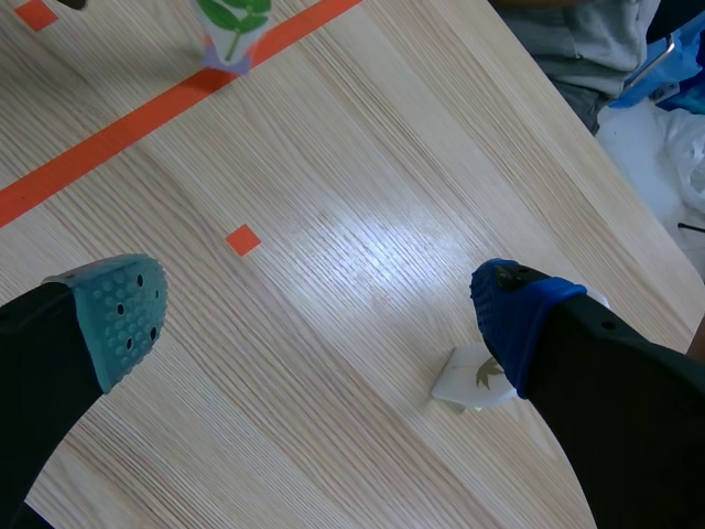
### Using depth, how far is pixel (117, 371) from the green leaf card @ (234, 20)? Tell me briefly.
approx 26.5 centimetres

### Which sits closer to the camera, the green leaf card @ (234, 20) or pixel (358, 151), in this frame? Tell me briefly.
The green leaf card @ (234, 20).

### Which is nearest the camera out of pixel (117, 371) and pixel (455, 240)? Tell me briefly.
Looks like pixel (117, 371).

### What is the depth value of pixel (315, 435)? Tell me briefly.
I'd estimate 33.1 centimetres.

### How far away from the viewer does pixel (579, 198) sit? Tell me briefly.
It's 48.7 centimetres away.

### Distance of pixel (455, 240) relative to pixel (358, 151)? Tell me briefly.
It's about 12.4 centimetres.

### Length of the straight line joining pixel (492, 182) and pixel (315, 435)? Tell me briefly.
Close to 29.7 centimetres.

